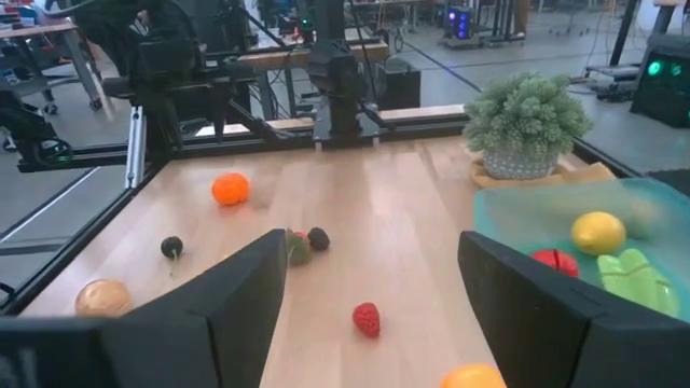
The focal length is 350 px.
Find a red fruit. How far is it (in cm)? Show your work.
Location: (364, 314)
Opposite edges: (366, 303), (366, 335)
Span in pixels = 335 - 303 = 32 px
True span ≈ 2.6 cm
Distance from the camera = focal length * true span / span in pixels = 350 * 2.6 / 32 = 28.4 cm
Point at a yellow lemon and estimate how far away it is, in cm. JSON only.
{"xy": [597, 232], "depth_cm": 33.5}
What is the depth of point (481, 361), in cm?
27.0
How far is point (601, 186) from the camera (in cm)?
36.4
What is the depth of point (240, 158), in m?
0.656
